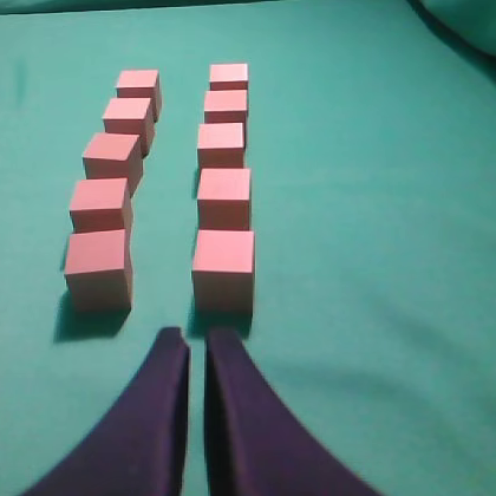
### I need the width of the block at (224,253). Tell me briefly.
3.0 centimeters or so.

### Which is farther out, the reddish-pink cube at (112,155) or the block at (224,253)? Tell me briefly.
the reddish-pink cube

